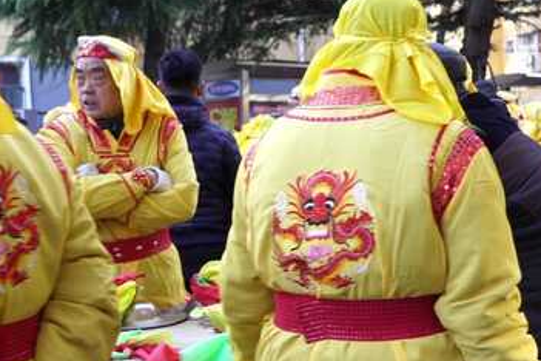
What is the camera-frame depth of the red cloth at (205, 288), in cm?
380.3
